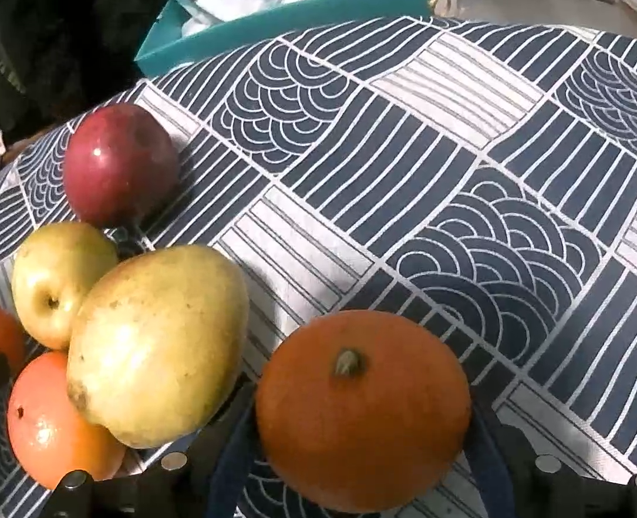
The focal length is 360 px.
Input: the depth at the bigger orange at pixel (364, 407)?
a: 0.049 m
b: 0.029 m
c: 0.080 m
Output: c
Input: What's the distance to point (611, 224) from the camera position?
a: 0.239 m
b: 0.124 m
Output: b
Input: Point (482, 328): less than 0.06 m from camera?
a: No
b: Yes
Output: a
Input: Guess how far point (400, 214) is from the lens.
a: 0.095 m
b: 0.265 m
c: 0.057 m
d: 0.159 m
Output: d
